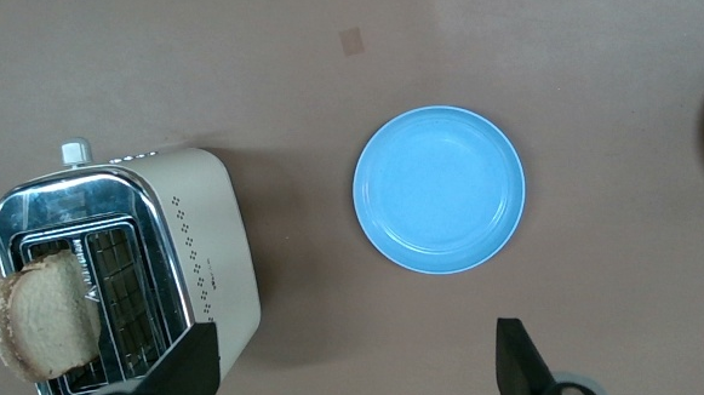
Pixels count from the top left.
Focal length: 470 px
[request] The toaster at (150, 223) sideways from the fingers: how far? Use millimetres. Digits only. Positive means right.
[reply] -193
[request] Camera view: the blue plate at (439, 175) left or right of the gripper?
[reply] right
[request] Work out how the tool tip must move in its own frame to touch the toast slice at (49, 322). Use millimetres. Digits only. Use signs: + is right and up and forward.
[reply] [-274, -99, 215]
